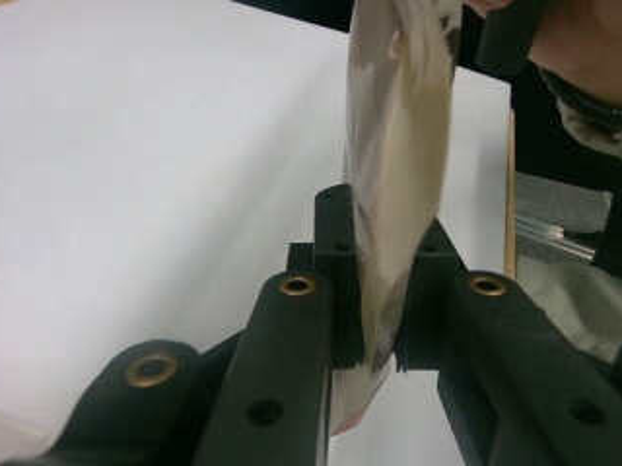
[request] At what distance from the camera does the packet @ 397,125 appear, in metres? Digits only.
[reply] 0.070
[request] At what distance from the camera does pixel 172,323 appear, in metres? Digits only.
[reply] 0.214
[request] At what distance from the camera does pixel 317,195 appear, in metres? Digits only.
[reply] 0.110
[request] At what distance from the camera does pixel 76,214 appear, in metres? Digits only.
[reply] 0.256
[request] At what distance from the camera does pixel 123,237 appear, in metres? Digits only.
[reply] 0.248
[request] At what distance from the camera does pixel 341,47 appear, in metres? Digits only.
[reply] 0.485
